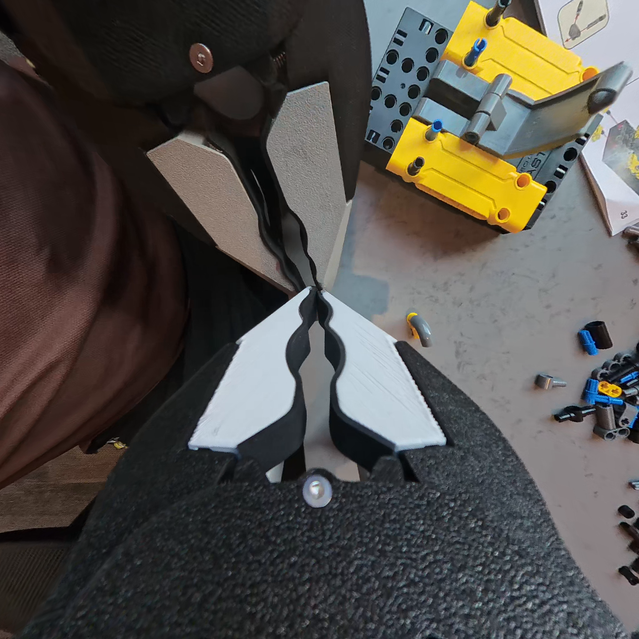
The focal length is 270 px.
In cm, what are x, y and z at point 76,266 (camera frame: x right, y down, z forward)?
(-15.6, -3.4, 17.2)

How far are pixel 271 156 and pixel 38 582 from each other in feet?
1.24

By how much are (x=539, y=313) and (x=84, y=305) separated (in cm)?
29.2

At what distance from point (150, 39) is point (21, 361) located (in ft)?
0.60

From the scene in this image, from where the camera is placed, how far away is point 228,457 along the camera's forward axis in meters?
0.06

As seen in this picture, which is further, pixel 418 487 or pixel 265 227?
pixel 265 227

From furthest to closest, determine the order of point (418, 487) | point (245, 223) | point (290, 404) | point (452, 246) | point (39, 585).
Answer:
1. point (39, 585)
2. point (452, 246)
3. point (245, 223)
4. point (290, 404)
5. point (418, 487)

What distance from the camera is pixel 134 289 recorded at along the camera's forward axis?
0.687 ft

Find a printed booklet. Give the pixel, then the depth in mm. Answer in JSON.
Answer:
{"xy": [619, 193], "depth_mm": 151}

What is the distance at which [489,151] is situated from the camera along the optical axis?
123 mm

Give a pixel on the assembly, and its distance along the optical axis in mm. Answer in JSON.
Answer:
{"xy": [463, 173], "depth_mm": 126}

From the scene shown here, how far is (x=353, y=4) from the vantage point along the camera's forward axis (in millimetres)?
72

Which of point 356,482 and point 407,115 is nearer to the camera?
point 356,482

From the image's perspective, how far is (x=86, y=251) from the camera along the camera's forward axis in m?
0.18

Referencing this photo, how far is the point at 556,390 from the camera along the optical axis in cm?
17.8

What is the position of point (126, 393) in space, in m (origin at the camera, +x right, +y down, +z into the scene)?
(-0.168, 0.064, 0.233)

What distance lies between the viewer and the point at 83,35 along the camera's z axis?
0.07 meters

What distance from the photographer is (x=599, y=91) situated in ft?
0.28

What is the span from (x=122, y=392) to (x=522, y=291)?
0.31 meters
